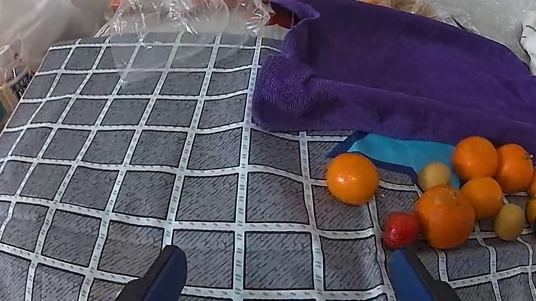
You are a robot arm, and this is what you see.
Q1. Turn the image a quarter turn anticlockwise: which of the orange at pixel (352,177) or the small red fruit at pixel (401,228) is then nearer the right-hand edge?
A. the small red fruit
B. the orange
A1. A.

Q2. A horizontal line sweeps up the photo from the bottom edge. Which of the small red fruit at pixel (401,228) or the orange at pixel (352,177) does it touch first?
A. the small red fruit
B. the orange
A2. A.

